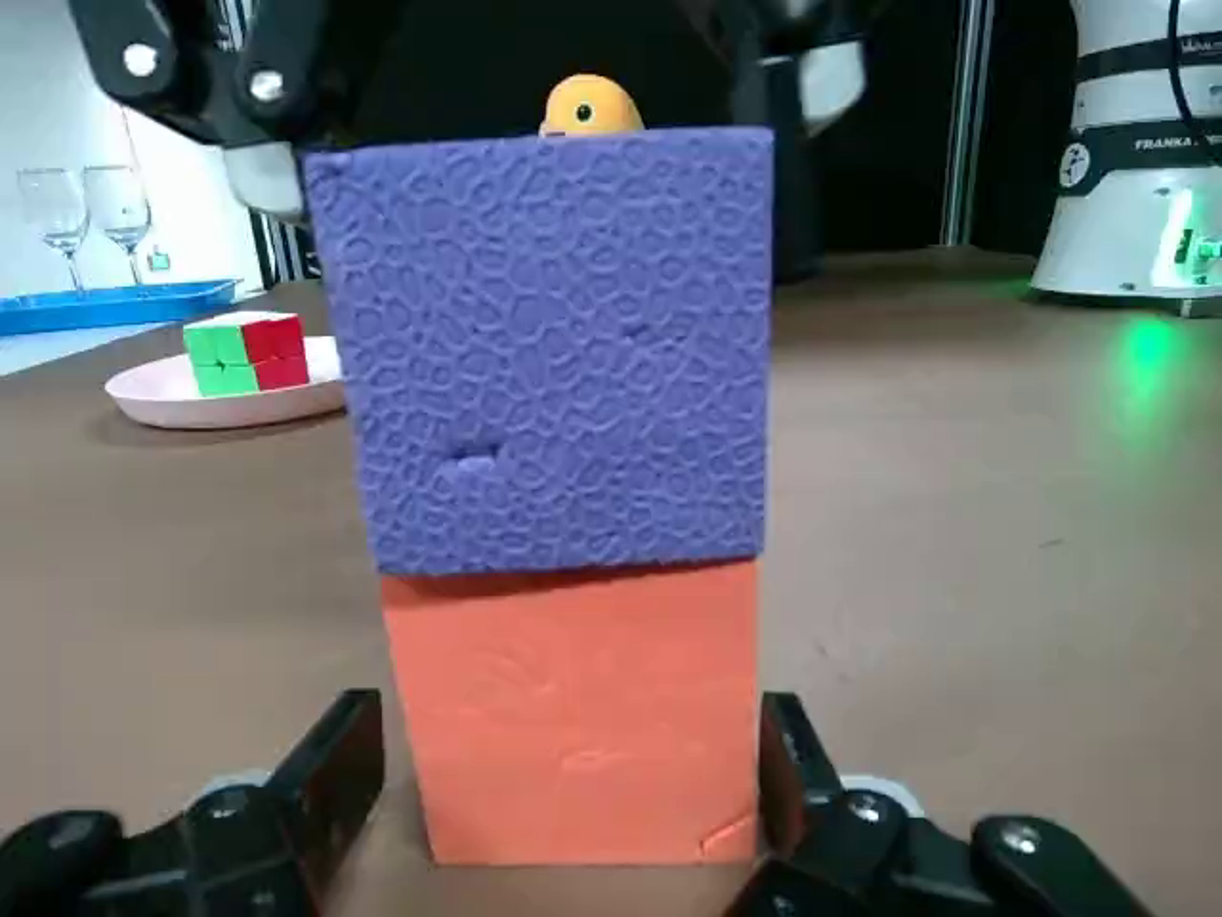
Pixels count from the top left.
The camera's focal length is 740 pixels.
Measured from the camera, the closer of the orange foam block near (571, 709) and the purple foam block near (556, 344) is the purple foam block.
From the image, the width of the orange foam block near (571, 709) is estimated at 6.1 centimeters.
